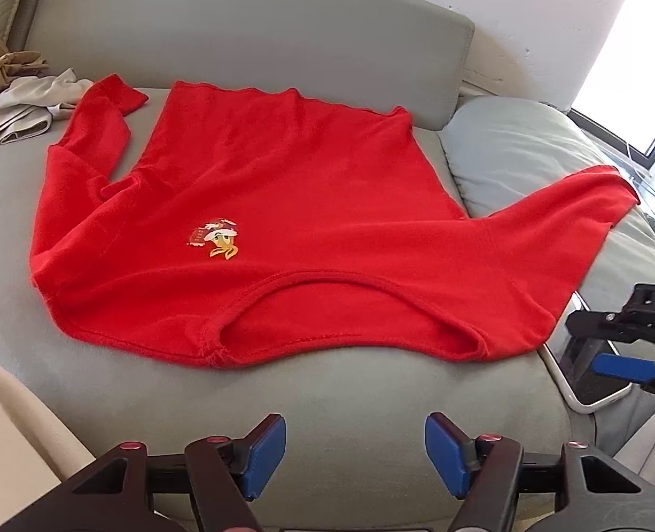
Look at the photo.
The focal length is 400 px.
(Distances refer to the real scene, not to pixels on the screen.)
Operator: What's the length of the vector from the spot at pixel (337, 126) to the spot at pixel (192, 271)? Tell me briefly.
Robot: 380mm
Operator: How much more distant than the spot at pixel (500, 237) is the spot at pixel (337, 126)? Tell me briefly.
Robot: About 179mm.
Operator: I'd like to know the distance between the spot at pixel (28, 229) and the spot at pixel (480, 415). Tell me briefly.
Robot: 373mm
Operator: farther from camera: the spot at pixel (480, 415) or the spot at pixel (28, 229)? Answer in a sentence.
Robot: The farther one is the spot at pixel (28, 229).
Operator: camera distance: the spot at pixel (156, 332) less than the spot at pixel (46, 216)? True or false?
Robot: true
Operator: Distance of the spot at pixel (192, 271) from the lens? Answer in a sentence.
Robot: It's roughly 251mm from the lens.
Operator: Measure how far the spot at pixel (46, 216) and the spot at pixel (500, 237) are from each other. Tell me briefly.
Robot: Around 412mm, point to point.
